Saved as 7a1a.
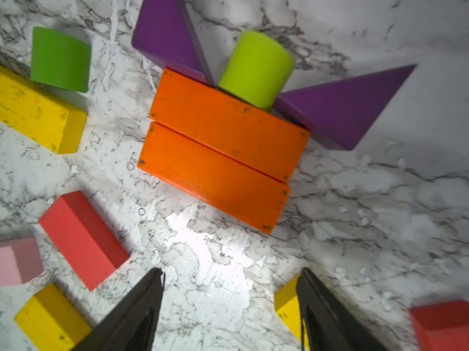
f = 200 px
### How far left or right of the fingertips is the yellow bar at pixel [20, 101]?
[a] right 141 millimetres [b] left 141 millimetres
[b]

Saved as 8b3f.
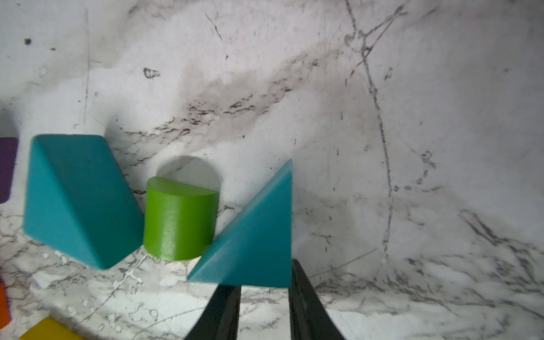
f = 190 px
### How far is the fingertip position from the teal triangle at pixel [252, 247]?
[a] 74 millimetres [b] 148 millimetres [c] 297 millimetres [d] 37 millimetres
[d]

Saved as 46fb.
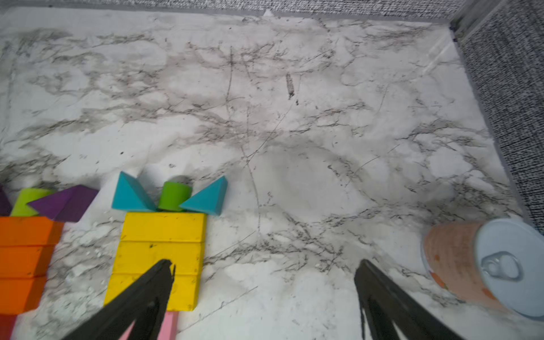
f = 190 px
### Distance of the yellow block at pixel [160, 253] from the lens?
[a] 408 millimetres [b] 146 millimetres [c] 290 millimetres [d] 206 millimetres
[d]

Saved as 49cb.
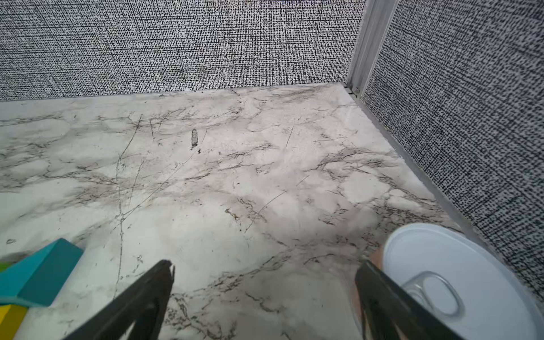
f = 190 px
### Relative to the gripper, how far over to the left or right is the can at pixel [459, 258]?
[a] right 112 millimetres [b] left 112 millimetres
[a]

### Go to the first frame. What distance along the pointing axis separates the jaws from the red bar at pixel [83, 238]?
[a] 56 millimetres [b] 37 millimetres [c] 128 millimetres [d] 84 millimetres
[b]

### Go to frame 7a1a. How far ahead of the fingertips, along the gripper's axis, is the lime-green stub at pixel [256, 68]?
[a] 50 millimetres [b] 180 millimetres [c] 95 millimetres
[a]

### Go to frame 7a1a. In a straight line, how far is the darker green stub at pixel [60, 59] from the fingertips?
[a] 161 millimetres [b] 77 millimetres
[a]

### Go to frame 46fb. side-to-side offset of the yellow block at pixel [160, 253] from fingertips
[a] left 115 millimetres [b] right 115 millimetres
[a]

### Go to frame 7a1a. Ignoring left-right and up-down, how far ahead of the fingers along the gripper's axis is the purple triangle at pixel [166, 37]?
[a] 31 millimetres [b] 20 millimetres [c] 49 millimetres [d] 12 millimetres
[c]

